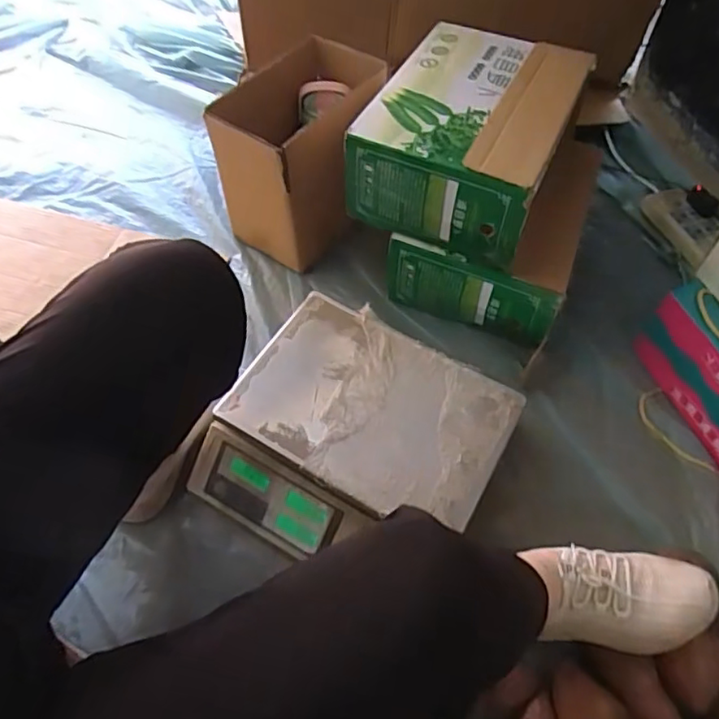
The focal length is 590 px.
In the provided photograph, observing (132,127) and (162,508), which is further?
(132,127)

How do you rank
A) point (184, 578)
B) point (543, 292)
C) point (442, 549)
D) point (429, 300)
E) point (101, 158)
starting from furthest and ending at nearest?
1. point (101, 158)
2. point (429, 300)
3. point (543, 292)
4. point (184, 578)
5. point (442, 549)

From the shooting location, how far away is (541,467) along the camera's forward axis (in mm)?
825

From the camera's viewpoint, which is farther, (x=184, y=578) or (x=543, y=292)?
(x=543, y=292)

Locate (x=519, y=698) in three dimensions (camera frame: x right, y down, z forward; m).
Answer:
(0.174, 0.364, 0.646)

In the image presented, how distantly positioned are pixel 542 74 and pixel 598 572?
0.663 m

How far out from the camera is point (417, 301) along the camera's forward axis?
36.79 inches

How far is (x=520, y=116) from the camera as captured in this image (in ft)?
2.478

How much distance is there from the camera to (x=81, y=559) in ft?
1.506

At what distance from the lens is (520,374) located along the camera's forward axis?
2.904 feet

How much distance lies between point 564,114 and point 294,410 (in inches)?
20.10

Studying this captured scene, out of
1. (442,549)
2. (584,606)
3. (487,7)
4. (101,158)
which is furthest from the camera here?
(101,158)

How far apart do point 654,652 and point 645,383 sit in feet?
1.305

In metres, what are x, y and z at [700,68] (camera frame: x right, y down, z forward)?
(0.703, -0.598, 1.150)

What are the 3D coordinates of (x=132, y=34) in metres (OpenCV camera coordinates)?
(-0.539, -0.776, 1.391)

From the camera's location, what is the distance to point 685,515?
767 mm

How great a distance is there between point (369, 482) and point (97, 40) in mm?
1321

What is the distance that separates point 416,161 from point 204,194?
515mm

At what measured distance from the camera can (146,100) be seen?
1294 mm

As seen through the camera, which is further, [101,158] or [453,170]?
[101,158]

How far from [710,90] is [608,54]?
236 millimetres

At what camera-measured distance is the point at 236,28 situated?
139.5 centimetres

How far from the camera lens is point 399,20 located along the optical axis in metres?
1.193
